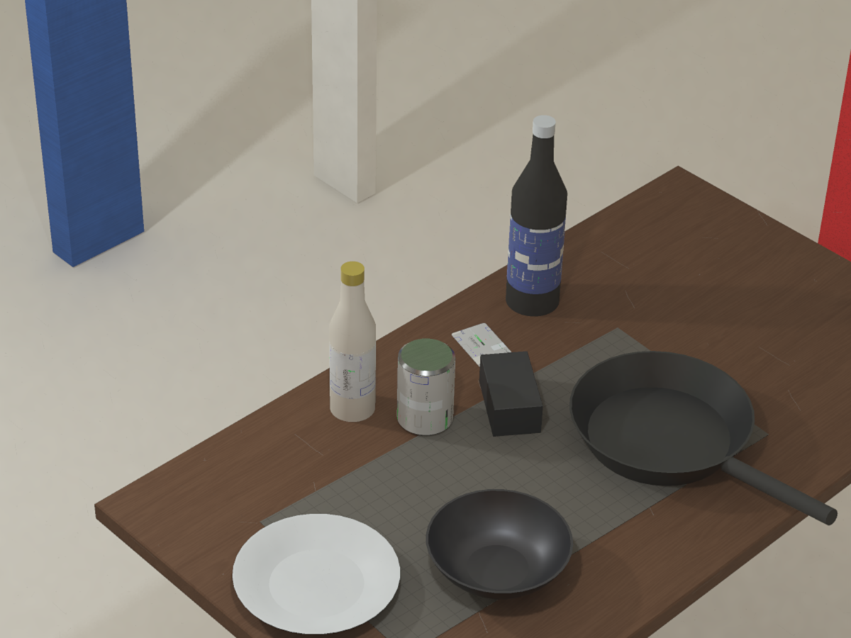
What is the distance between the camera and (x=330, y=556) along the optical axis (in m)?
2.577

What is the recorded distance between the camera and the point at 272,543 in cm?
257.8

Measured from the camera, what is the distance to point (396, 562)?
2544 mm

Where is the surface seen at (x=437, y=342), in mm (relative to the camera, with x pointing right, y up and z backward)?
(16, -30, -2736)

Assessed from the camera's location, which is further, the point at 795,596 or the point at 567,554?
the point at 795,596

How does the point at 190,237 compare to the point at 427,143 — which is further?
the point at 427,143

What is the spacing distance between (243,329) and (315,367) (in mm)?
175

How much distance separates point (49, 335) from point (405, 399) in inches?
53.48

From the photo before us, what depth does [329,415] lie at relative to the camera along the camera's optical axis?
2.788 meters

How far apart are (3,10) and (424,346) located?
2415 mm

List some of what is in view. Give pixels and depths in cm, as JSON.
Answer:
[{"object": "bottle", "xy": [352, 349], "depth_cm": 270.1}]

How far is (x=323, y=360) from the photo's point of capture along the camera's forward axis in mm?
3870

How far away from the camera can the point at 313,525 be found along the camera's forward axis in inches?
102.33

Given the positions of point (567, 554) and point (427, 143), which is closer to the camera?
point (567, 554)

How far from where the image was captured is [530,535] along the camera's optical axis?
2.597m

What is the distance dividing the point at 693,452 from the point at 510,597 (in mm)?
383

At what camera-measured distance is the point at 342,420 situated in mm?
2780

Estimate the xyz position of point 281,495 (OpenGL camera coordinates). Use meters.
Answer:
(-0.181, -0.222, -2.666)
